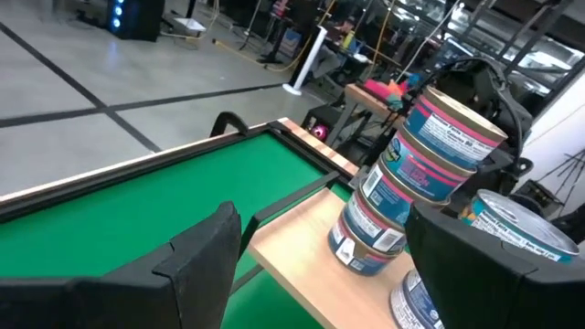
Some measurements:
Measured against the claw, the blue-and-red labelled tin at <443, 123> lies right.
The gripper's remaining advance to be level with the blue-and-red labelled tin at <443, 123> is 6.2 in.
